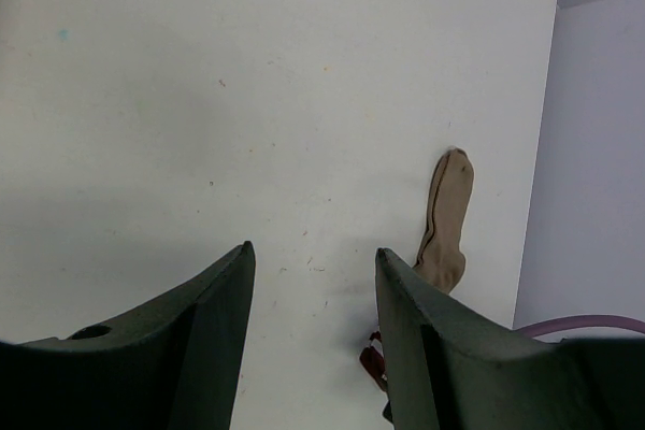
Query: Is the tan sock at <441, 261> beyond where the jaws end up after a 30 cm advance along their pointing direction? (yes/no)
Result: no
Query: Left/right offset of the tan sock at <441, 261> with respect to the end effector? Give it in centimetres.
Result: 14.2 cm right
